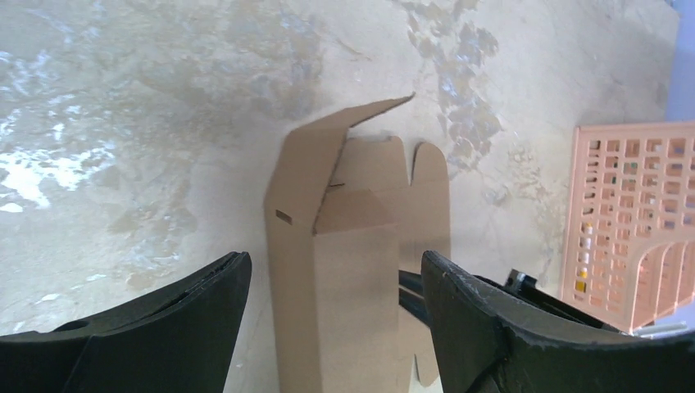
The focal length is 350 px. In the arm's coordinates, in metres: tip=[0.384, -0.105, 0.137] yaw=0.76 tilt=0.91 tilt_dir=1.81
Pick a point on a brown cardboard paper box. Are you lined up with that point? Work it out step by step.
Brown cardboard paper box: at (356, 221)
Spot straight below the gripper: (247, 223)
Offset right in the picture ≈ 0.032 m
Offset up in the picture ≈ 0.010 m
Picture right, in the arm's axes = (cos(yaw), sin(yaw)) = (cos(0.76), sin(0.76)) = (0.725, 0.689)
Picture up, in the arm's axes = (-sin(yaw), cos(yaw)) = (-0.689, 0.725)
Move = offset right × picture right + offset up × picture up = 0.032 × (0.725, 0.689) + 0.010 × (-0.689, 0.725) = (0.016, 0.029) m
New position = tip + move = (0.384, -0.105) + (0.016, 0.029) = (0.400, -0.076) m
Length of the move = √(0.016² + 0.029²) = 0.033 m
Lined up (within 0.02 m)? 0.033 ≥ 0.02, so no
